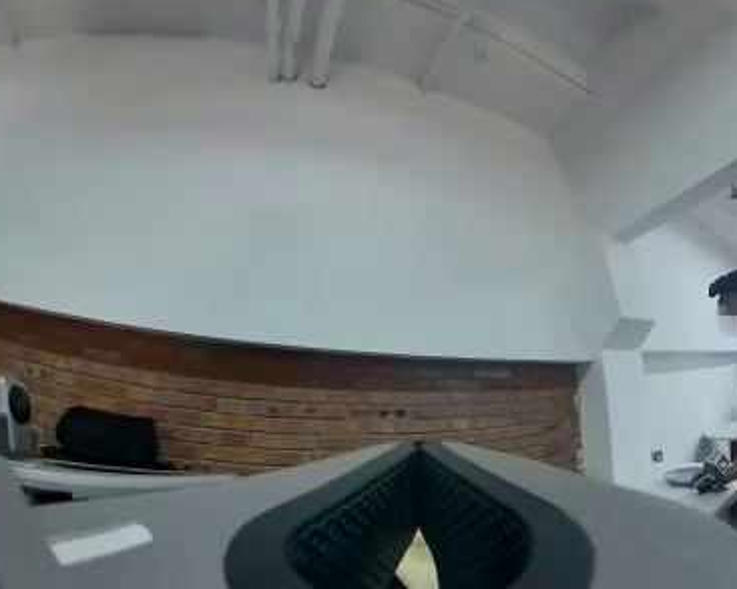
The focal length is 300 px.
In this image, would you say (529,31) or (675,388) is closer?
(529,31)

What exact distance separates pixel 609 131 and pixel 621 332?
123.3 cm

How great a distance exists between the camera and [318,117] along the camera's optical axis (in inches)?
54.99

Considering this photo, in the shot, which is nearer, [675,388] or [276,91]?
[276,91]

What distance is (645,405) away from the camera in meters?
1.25

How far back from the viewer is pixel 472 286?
1.30 m

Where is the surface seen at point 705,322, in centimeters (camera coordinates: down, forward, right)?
(26.4, 174.7, 307.7)

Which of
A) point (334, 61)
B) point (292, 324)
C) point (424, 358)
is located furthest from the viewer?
point (334, 61)

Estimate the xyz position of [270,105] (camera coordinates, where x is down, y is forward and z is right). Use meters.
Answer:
(-0.920, 1.356, -0.510)

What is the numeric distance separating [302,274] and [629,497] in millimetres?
1150

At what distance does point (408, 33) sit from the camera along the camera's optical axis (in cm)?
137.7

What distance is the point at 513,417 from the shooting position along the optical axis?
129.1cm

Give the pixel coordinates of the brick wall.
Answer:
(286,399)

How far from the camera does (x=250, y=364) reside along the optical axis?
112.7 cm

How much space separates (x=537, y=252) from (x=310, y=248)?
1.17 m

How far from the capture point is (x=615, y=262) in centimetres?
130.3

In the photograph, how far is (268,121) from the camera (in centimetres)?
132.6

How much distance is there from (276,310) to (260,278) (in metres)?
0.14
